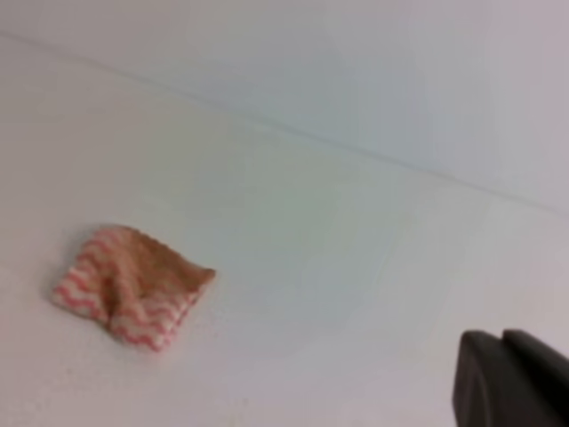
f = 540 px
the spot at pixel (396, 190) further than 40 centimeters from cam
Yes.
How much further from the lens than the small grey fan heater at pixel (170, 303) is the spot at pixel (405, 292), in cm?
Not visible.
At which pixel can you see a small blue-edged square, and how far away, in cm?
Can't see any small blue-edged square.
